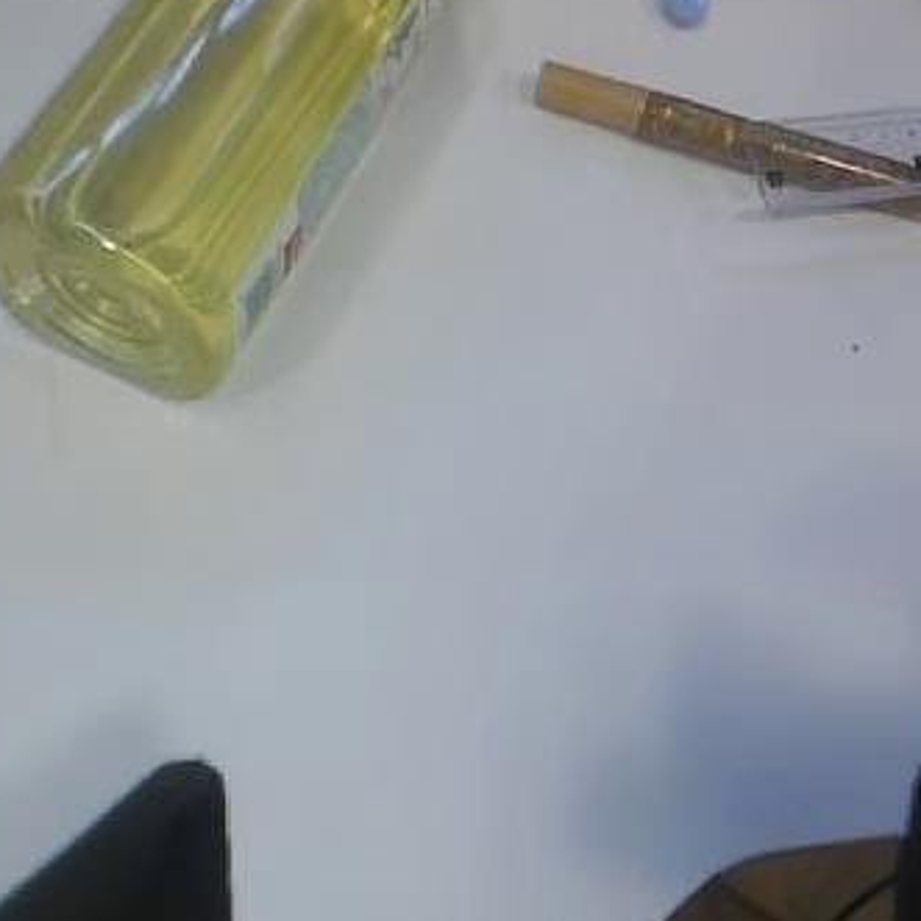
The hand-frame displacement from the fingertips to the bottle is 0.09 metres to the left, 0.02 metres up and 0.20 metres forward.
